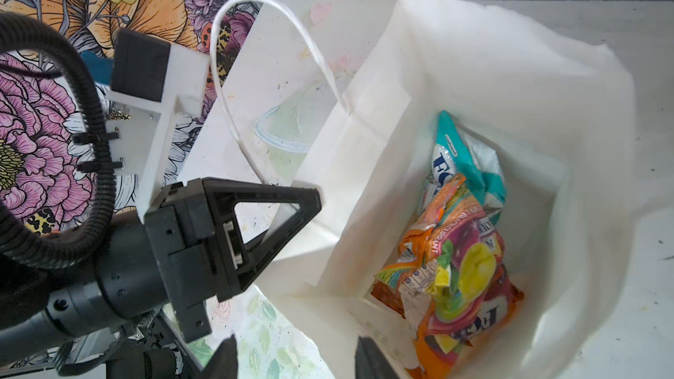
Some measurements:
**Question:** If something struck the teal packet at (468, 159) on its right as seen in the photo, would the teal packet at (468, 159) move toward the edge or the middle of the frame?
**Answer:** The middle

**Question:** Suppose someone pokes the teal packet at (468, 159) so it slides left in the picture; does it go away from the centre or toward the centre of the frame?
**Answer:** Toward the centre

